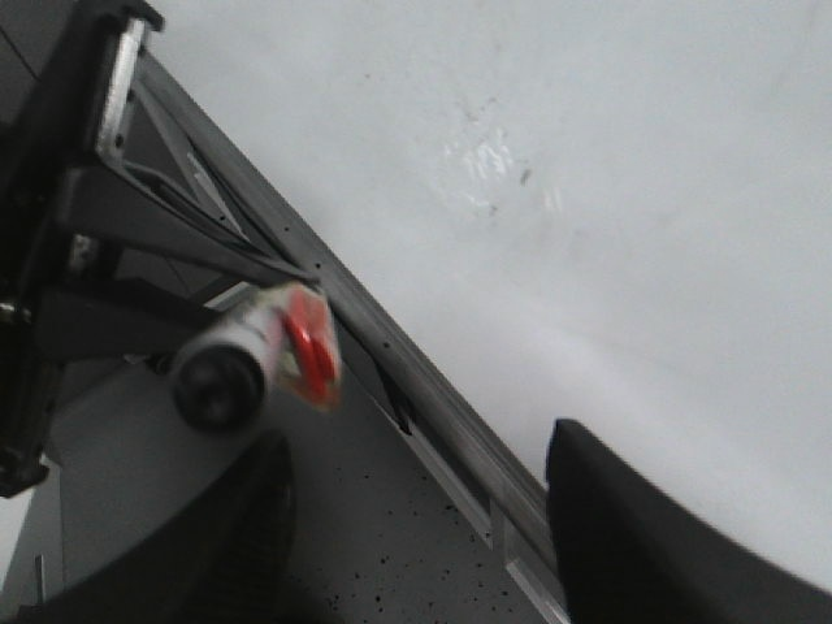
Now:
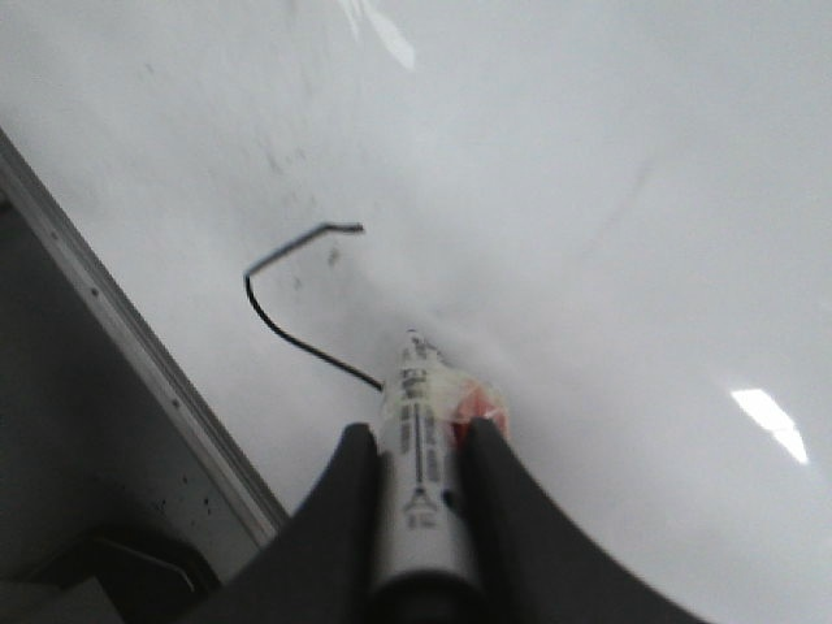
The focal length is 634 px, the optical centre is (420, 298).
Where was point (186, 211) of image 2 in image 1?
[395, 175]
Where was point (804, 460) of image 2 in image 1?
out of view
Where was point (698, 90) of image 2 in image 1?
out of view
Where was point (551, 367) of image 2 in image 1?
[752, 216]
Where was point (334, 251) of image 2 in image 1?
[528, 170]
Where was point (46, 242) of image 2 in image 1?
[281, 234]
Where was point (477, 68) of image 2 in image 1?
out of view
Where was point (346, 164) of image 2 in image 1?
[532, 92]
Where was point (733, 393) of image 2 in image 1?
out of view
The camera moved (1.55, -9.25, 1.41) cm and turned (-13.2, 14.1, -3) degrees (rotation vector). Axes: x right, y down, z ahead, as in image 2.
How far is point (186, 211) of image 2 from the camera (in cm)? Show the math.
In image 1: (395, 175)
Lens distortion: small
Corrected for the turn = (395, 175) rotated by (13.2, -14.1, 3) degrees = (236, -2)
Disparity in y = -2 − 211 = -213 px
Pixels from centre = -2 − 298 = -300 px
Depth = (focal length × move down − pixels from centre × move ahead) ÷ disparity = (634 × (-9.25) − (-300) × 1.41) ÷ (-213) = (-5864.5 − (-423)) ÷ (-213) = -5441.5 ÷ (-213) = 25.5 cm
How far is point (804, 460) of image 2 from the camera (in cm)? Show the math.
In image 1: out of view, so can't triangulate
Depth ≈ 17.5 cm
